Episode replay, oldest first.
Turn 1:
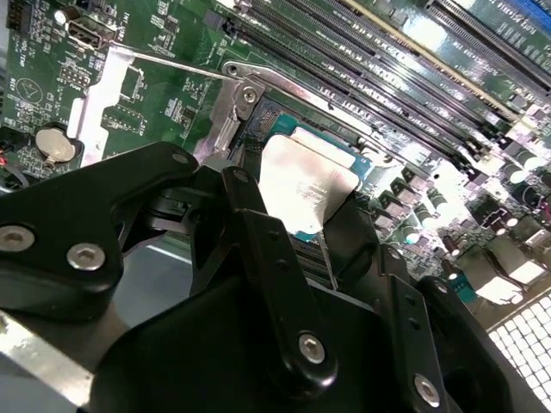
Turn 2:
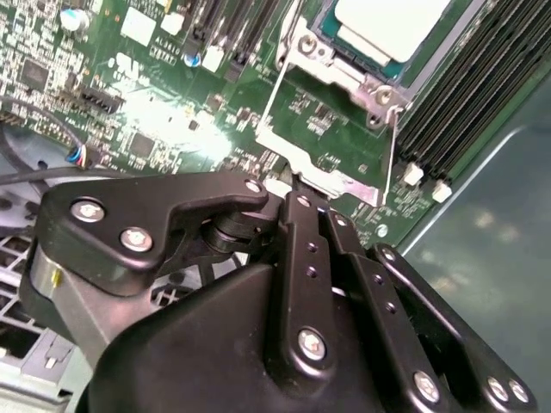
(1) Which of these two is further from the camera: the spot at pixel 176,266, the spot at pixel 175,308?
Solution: It's the spot at pixel 176,266.
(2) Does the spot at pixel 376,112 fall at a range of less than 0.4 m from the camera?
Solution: yes
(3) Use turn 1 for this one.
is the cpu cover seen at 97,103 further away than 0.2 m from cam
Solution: no
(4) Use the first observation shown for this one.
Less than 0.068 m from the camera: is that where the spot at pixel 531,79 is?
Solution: no
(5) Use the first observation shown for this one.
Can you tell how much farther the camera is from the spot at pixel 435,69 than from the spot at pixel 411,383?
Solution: Close to 0.093 m.
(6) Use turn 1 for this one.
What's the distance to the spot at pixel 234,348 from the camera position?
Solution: Its depth is about 0.063 m.
